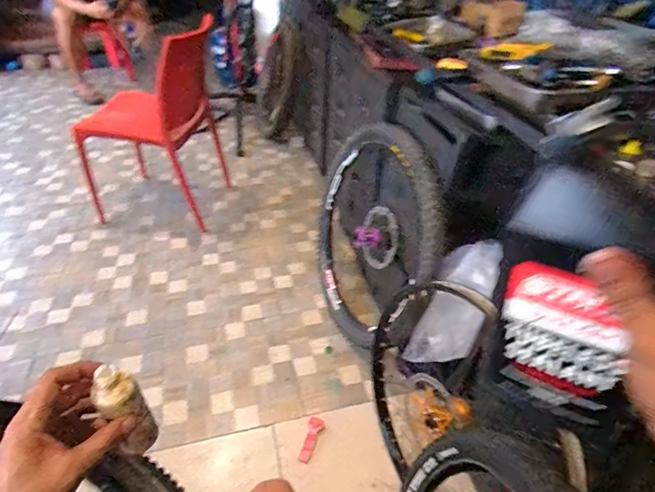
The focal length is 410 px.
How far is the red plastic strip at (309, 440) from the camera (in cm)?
114.1
